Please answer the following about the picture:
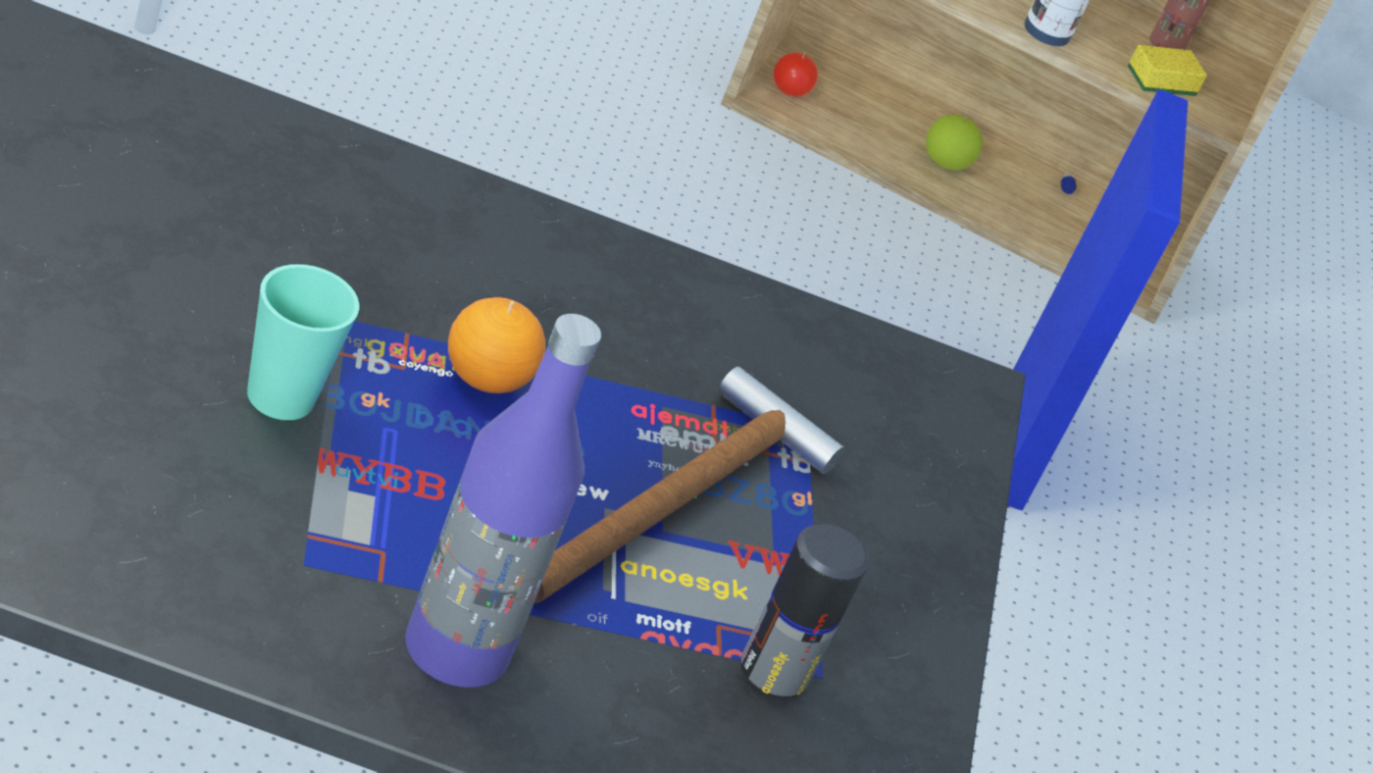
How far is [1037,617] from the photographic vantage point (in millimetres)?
3315

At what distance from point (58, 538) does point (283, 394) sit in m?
0.216

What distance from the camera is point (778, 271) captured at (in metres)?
3.674

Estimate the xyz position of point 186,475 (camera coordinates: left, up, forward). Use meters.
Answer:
(0.358, -0.064, 1.975)

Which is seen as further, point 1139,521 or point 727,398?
point 1139,521

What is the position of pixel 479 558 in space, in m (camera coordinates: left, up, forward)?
(0.138, -0.114, 1.830)

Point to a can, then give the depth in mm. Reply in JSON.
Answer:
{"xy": [803, 610], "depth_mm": 1934}

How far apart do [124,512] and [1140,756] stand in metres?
1.597

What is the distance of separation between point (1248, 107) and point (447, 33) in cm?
110.9

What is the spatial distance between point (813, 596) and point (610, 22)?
219.2 centimetres

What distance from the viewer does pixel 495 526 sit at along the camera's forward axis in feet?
5.938

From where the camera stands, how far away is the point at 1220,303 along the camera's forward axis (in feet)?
12.960

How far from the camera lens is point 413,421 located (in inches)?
82.39

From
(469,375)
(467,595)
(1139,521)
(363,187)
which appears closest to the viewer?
(467,595)

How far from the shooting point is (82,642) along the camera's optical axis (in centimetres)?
183.8

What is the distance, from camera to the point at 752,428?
2172mm

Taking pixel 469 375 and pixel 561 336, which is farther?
pixel 469 375

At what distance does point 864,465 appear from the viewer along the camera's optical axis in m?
2.223

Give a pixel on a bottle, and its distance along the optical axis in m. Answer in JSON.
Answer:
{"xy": [505, 521], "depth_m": 1.805}
